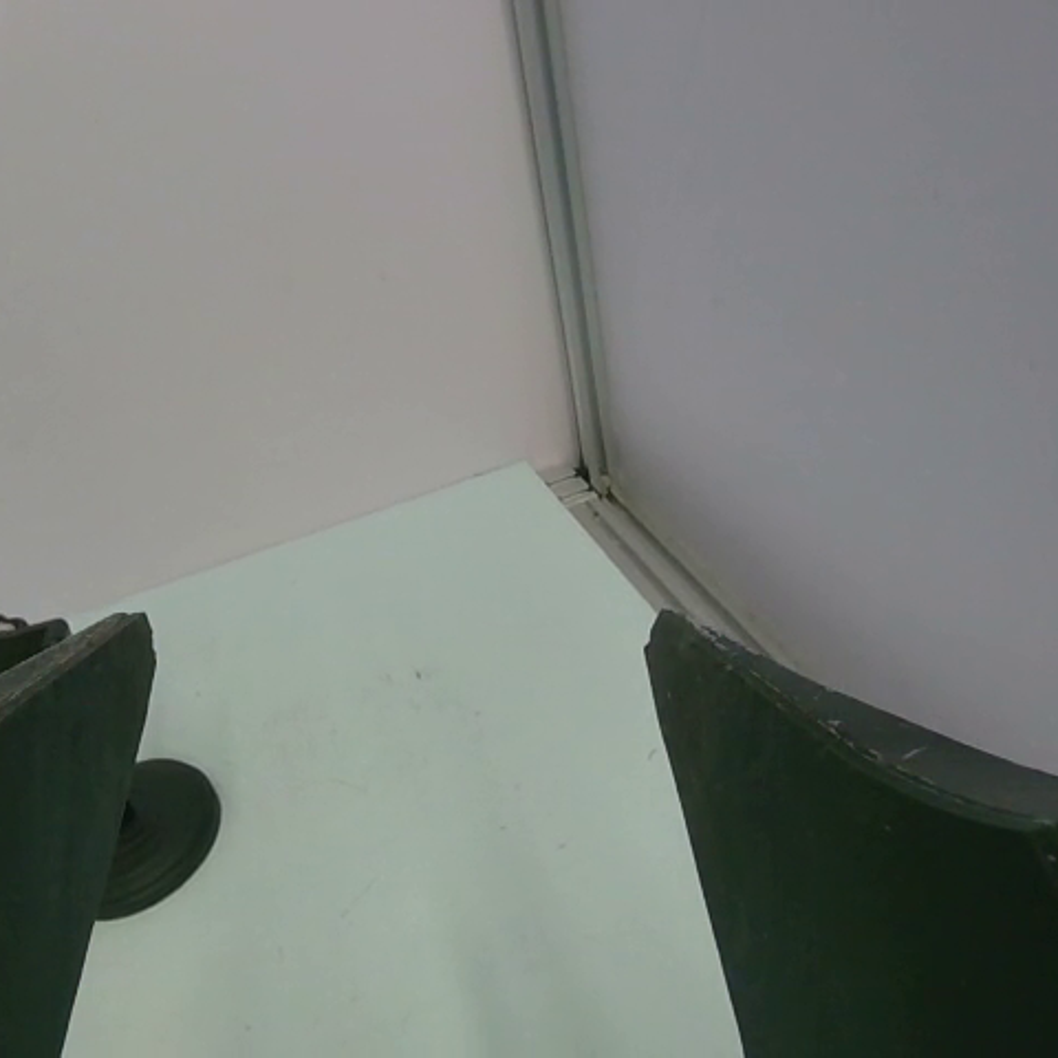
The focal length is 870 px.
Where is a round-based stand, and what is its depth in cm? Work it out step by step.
Location: (170, 810)
Edge pixels: (150, 904), (185, 765)
Span in the image = sqrt((185 - 150)^2 + (904 - 765)^2) = 143 px
Actual span ≈ 9.2 cm
Depth = focal length * actual span / span in the image = 870 * 9.2 / 143 = 56.0 cm
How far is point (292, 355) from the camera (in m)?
0.710
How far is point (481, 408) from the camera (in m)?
0.773
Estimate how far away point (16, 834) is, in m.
0.099
